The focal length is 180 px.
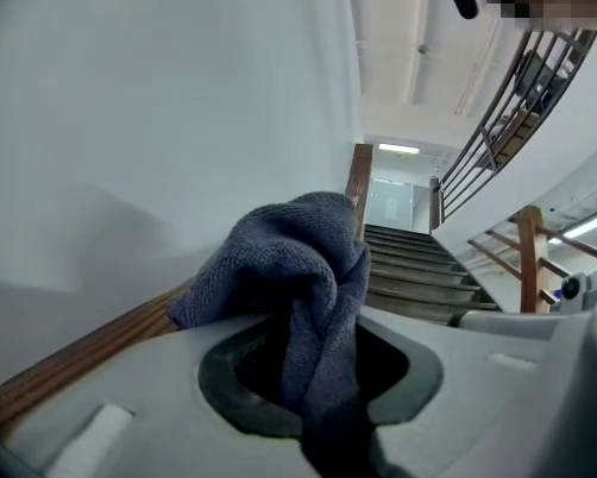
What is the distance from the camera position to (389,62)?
2450 mm

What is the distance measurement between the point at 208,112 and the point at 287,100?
167 mm

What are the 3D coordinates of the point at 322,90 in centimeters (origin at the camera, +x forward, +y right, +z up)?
(37.0, 5.3, 38.1)

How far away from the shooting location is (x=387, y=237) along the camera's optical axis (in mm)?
2330

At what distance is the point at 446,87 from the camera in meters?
1.969

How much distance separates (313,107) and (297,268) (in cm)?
40.6

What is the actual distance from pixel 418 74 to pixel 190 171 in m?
4.336

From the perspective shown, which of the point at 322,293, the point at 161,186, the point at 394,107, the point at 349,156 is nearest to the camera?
the point at 322,293

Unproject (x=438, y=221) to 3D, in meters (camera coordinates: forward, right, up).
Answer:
(2.423, 2.292, 0.242)

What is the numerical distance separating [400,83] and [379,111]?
2.669 feet

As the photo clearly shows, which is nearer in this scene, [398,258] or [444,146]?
[398,258]

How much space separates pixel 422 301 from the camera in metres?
1.120

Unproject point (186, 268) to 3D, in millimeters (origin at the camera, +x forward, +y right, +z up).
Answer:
(160, -106, -29)

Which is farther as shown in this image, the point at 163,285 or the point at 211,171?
the point at 211,171

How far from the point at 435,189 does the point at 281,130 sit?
11.876 ft

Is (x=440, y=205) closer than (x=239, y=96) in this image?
No

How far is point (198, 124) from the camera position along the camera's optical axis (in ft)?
0.430

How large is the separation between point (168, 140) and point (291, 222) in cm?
12.0

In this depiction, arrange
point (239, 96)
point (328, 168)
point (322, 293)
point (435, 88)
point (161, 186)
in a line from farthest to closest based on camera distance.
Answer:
point (435, 88) → point (328, 168) → point (239, 96) → point (161, 186) → point (322, 293)

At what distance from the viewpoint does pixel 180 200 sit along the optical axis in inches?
5.50

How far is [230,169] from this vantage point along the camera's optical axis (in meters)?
0.185

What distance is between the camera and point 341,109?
58.7 centimetres

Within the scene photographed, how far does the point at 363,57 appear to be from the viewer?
104.57 inches
